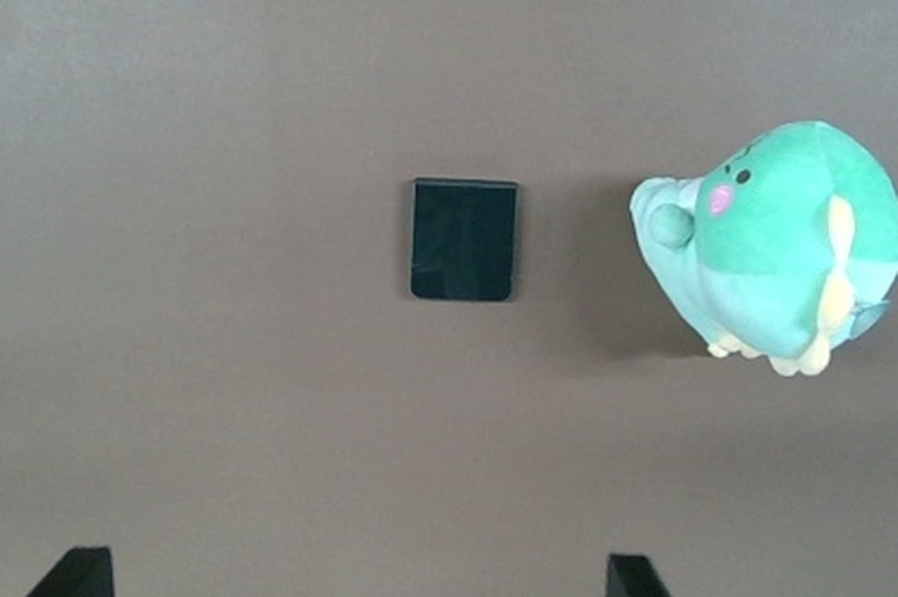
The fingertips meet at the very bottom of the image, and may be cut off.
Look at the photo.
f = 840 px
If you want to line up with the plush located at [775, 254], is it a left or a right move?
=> right
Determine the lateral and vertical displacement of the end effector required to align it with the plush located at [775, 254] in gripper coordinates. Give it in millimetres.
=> right by 190; up by 38
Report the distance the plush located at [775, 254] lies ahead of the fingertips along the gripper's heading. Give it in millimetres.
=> 259
